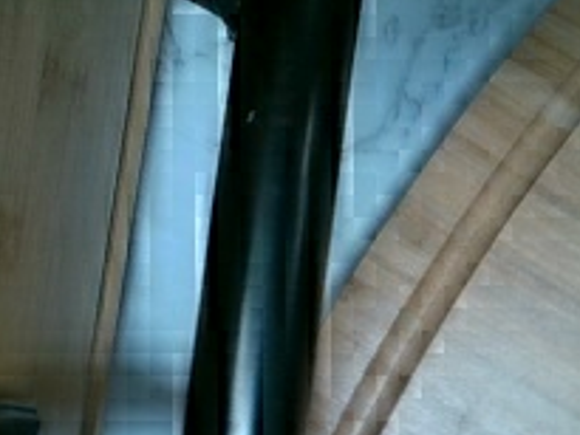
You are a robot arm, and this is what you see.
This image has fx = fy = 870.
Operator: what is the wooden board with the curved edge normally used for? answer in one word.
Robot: chopping
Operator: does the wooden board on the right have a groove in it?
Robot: yes, a groove runs along near its edge.
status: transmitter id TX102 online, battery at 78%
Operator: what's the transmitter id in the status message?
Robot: the transmitter id is TX102.
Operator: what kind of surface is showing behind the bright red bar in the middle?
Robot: the bar is actually black, and the surface behind it is pale with marble-like veins.
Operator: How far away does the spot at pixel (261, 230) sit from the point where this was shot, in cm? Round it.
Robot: Around 15 centimeters
